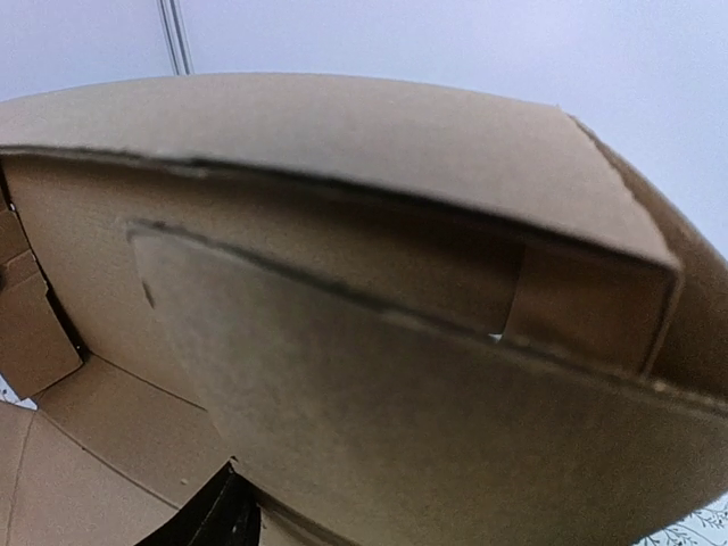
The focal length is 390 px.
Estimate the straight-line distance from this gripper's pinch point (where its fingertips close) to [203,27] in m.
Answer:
0.742

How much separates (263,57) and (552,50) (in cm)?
44.2

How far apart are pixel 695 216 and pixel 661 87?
0.575 ft

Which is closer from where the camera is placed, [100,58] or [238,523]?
[238,523]

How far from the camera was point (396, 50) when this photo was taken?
451 millimetres

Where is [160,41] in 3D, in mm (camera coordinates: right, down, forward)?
(-392, -439, 582)

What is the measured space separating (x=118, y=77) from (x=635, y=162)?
32.08 inches

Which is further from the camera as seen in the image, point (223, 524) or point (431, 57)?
point (431, 57)

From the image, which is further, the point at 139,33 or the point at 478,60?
the point at 139,33

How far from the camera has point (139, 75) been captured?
575 millimetres

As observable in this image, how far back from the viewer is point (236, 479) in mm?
77

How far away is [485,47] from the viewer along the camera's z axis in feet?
1.285

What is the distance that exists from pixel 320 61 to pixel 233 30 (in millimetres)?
184

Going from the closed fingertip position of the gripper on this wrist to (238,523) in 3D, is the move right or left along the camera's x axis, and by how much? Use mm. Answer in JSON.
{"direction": "left", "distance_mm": 31}

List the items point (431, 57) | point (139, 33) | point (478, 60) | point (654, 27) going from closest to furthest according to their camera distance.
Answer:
point (654, 27)
point (478, 60)
point (431, 57)
point (139, 33)

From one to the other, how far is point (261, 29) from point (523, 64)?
1.321 ft

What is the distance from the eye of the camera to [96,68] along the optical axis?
0.491 meters

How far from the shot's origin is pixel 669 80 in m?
0.296

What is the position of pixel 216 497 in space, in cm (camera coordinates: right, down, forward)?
(-3.1, 4.8, 6.8)

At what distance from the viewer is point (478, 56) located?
1.326 feet

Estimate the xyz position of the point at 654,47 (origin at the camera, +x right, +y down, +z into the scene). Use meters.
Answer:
(0.306, -0.237, 0.283)

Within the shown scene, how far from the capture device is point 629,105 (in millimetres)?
342

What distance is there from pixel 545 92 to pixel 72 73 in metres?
0.709

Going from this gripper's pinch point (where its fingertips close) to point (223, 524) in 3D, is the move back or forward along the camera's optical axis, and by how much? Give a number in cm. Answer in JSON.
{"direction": "back", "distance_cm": 2.8}

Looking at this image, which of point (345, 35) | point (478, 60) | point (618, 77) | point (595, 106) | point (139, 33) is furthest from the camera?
point (139, 33)

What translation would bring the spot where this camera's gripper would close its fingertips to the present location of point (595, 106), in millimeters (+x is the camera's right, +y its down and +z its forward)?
(265, -243, 274)

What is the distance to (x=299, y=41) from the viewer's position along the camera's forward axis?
50.5 centimetres
